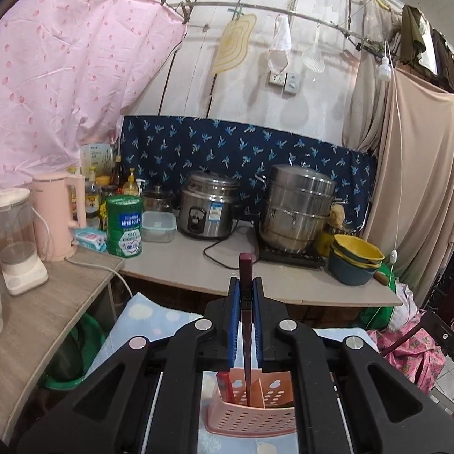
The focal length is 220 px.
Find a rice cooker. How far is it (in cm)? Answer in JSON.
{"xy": [207, 209], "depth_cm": 82.4}
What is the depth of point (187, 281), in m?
0.601
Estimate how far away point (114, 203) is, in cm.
55.0
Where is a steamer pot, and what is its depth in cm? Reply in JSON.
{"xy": [298, 209], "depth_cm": 75.4}
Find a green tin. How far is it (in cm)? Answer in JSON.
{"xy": [124, 225], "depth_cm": 57.5}
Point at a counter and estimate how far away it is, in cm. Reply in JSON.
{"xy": [189, 265], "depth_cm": 67.9}
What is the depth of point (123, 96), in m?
0.776
